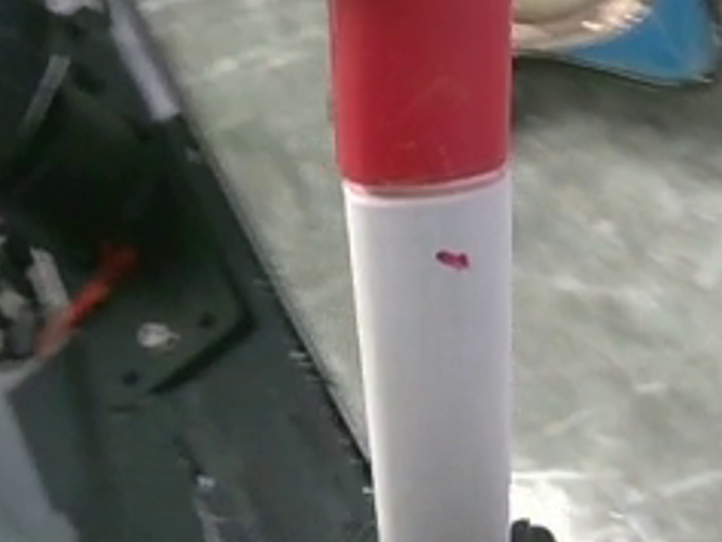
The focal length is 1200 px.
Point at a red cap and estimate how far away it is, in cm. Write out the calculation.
Pixel: (421, 35)
Opposite edges: (333, 66), (510, 66)
Apparent size = 510 - 333 = 177 px
True size ~ 1.4 cm
Distance from the camera = focal length * true size / apparent size = 1200 * 1.4 / 177 = 9.5 cm
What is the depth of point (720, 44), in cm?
39.6
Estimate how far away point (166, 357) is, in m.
0.481
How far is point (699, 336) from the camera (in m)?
0.410
